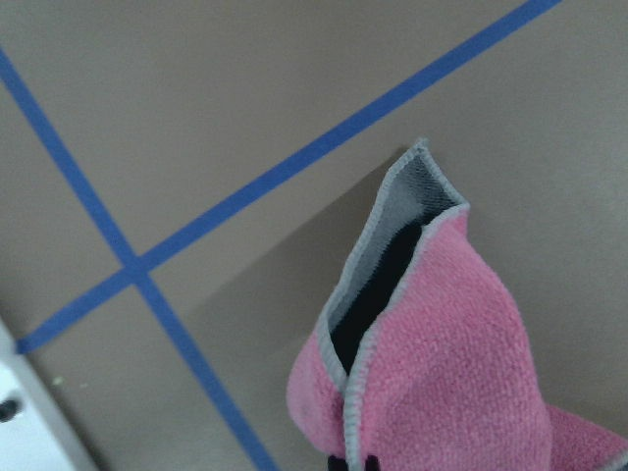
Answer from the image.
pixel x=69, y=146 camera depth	25.4 cm.
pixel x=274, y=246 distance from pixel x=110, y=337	10.4 cm.
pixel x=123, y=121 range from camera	25.3 cm.
